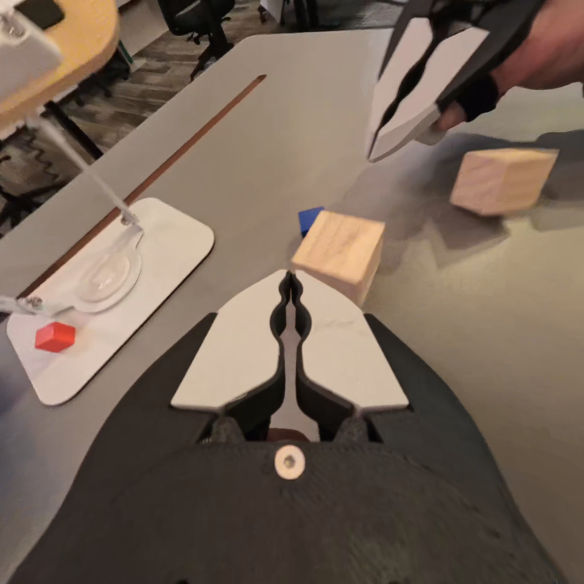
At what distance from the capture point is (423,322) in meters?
0.184

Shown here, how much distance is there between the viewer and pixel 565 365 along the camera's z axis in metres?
0.154

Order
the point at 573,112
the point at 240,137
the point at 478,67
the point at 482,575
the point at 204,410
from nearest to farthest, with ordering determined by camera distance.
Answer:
the point at 482,575
the point at 204,410
the point at 478,67
the point at 573,112
the point at 240,137

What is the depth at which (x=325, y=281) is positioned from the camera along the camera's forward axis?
0.562ft

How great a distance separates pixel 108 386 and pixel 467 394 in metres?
0.284

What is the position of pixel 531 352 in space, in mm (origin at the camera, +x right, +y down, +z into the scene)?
(157, 40, 161)

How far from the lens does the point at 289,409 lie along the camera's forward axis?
17.7 centimetres

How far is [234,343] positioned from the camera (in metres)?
0.081

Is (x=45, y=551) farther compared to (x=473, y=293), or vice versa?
(x=473, y=293)

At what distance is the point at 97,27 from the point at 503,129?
1.180ft

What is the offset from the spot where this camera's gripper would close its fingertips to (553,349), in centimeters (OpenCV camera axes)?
(17.0, 4.7, 1.6)

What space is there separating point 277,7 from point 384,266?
369.9 cm

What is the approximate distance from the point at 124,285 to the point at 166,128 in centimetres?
33.1

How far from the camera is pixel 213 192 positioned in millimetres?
315

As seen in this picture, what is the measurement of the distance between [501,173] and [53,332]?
0.392 m

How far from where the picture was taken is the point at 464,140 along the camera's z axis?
26.0 cm

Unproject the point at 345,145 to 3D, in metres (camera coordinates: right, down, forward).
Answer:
(0.065, -0.180, 0.301)

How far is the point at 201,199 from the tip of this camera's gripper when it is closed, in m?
0.234

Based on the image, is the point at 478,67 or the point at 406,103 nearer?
the point at 478,67

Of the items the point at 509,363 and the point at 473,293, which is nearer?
the point at 509,363

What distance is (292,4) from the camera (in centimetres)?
274.2

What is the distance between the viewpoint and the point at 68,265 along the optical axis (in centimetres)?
30.5

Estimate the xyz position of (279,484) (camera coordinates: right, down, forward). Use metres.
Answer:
(-0.002, 0.036, 0.046)

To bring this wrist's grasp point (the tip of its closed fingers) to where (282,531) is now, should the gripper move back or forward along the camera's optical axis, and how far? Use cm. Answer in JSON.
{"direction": "back", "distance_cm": 10.2}

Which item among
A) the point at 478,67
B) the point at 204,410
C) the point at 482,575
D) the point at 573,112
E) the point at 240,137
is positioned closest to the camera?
the point at 482,575

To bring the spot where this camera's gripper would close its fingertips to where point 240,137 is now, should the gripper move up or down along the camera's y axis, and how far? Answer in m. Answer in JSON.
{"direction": "up", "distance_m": 0.219}

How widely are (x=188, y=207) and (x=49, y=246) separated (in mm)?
213
